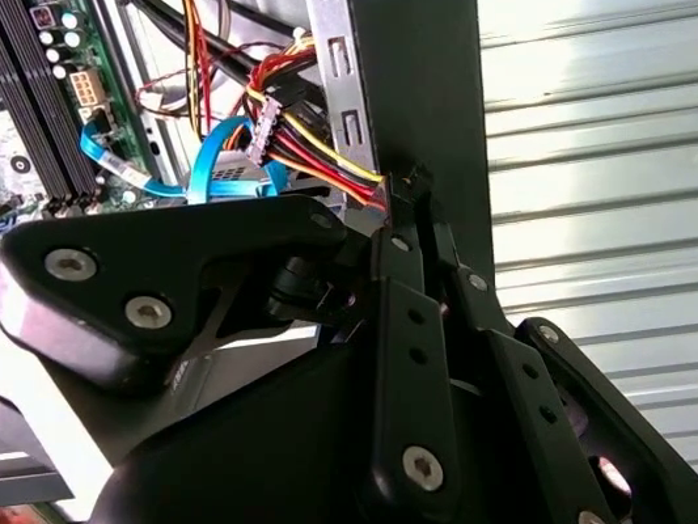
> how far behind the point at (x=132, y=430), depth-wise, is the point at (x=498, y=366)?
2.4 cm
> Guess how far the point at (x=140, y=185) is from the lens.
29.0 cm
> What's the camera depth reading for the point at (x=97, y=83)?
31.3 cm
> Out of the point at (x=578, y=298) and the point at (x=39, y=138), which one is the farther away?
the point at (x=578, y=298)
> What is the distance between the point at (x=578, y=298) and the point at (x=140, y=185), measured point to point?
32.4 cm
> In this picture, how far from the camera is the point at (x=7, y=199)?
35.9 cm
